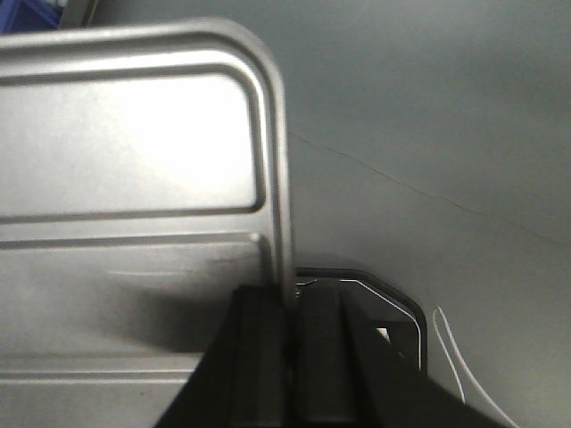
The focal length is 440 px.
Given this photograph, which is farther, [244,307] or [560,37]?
[560,37]

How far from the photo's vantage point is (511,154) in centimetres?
92.1

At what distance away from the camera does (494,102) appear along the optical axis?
913 millimetres

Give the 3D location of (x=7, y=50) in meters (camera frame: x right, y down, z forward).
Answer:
(-0.066, -0.035, 0.106)

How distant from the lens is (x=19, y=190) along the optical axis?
0.11 meters

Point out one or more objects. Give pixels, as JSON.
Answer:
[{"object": "white cord", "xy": [450, 358]}]

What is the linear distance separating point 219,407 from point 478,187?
931 millimetres

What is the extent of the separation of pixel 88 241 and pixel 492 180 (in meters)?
0.93

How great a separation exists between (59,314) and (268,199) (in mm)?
64

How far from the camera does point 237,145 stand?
114 millimetres

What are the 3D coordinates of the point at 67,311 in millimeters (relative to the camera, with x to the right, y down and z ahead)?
(-58, 30, 118)

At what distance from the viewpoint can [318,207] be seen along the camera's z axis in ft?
3.26

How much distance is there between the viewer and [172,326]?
118mm

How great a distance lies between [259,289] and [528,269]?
1.02m

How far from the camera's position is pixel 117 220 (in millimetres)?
108

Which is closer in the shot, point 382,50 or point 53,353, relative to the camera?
point 53,353

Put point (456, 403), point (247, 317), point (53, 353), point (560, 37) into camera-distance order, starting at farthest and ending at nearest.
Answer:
1. point (560, 37)
2. point (53, 353)
3. point (247, 317)
4. point (456, 403)

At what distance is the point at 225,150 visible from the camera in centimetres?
11.4
